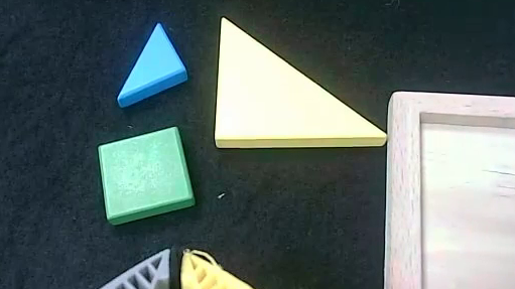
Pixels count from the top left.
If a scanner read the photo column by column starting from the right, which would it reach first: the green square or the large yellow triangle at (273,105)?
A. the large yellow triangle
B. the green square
A
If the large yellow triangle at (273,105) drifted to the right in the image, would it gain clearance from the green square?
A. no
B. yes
B
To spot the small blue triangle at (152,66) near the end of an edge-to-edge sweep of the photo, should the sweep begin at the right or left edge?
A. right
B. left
A
